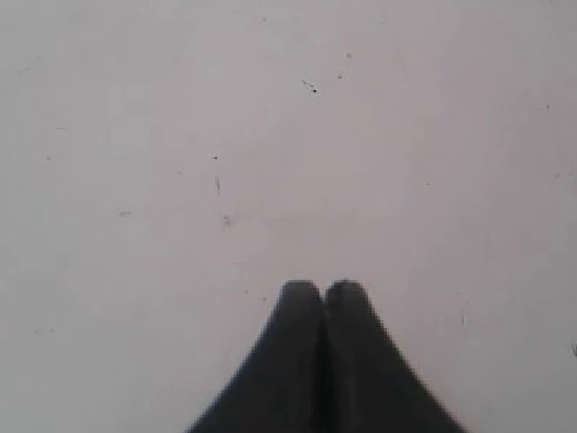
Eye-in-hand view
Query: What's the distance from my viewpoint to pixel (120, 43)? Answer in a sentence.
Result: From the viewpoint of this photo, pixel (120, 43) is 314 mm away.
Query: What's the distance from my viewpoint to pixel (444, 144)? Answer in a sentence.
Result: From the viewpoint of this photo, pixel (444, 144) is 312 mm away.
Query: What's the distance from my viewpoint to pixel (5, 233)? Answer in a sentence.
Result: From the viewpoint of this photo, pixel (5, 233) is 253 mm away.
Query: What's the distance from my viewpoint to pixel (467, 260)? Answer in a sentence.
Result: From the viewpoint of this photo, pixel (467, 260) is 279 mm away.
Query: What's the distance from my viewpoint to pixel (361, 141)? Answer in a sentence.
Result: From the viewpoint of this photo, pixel (361, 141) is 305 mm away.
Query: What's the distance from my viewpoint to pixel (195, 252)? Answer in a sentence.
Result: From the viewpoint of this photo, pixel (195, 252) is 261 mm away.
